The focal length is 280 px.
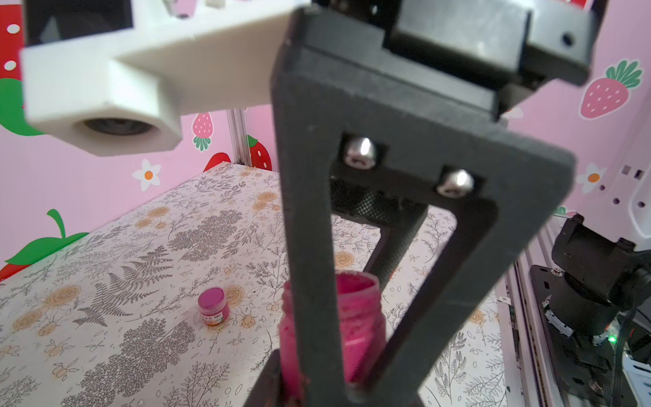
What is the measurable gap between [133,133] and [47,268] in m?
0.548

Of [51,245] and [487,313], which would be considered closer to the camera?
[487,313]

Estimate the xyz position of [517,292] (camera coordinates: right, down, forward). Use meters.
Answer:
(0.290, 0.125, 0.411)

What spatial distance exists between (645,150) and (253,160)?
0.805 m

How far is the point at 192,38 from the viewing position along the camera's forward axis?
0.078 m

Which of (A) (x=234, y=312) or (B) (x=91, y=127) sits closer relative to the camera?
(B) (x=91, y=127)

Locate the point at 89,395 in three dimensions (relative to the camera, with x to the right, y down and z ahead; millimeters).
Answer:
(-241, 185, 315)

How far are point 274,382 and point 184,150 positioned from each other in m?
0.717

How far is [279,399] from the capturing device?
7.5cm

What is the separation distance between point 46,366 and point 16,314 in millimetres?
118

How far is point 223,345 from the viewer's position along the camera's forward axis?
355mm

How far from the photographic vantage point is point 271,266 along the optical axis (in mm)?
465

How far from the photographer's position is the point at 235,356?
341 millimetres

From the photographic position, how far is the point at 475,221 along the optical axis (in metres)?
0.058

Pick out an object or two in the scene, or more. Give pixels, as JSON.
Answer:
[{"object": "jar", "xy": [357, 319]}]

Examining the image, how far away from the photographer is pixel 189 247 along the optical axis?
511mm

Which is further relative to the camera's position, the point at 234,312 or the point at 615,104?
the point at 615,104

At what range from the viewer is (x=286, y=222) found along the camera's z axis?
59 mm
